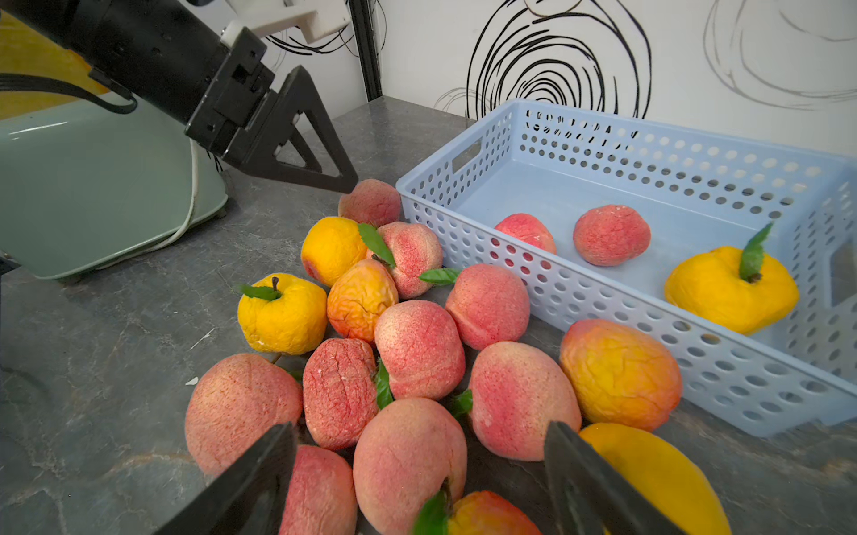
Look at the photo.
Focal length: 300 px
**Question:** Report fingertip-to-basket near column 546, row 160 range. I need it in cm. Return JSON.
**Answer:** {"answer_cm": 43.1}

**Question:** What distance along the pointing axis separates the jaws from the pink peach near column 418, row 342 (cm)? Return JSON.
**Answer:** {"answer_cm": 9.5}

